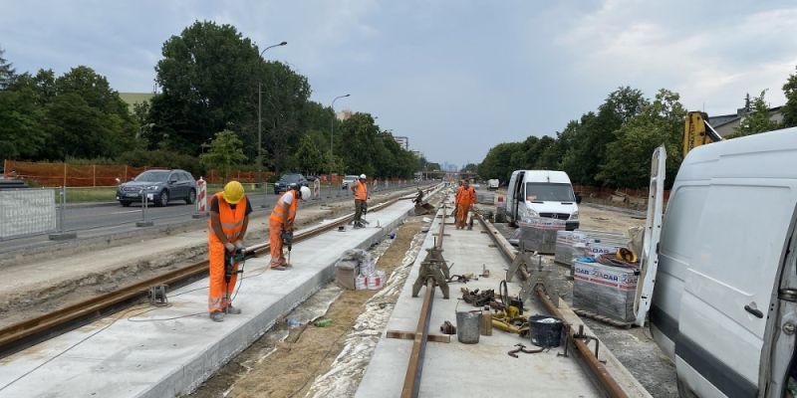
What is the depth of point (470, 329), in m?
6.242
